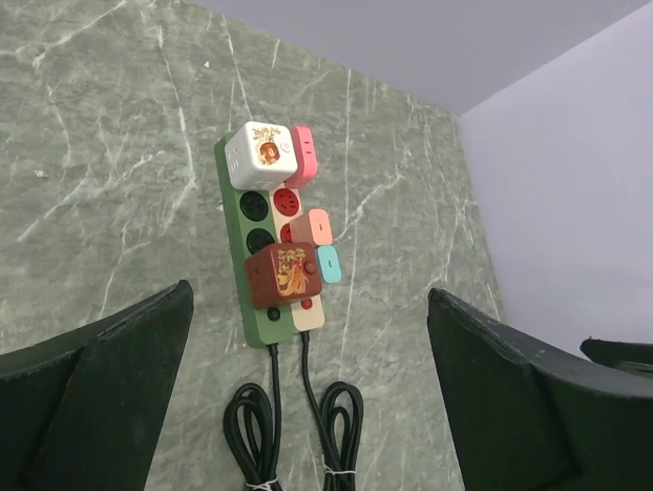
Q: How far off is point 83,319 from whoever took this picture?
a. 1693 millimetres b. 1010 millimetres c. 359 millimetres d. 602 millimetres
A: c
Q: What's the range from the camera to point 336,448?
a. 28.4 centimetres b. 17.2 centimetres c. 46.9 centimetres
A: c
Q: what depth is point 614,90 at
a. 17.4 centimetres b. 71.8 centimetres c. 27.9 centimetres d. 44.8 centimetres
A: b
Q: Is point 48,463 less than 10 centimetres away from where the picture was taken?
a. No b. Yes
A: b
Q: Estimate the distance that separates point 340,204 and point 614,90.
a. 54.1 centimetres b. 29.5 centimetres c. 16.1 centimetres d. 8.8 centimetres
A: a
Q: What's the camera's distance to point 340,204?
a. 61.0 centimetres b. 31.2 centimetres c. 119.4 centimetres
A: a
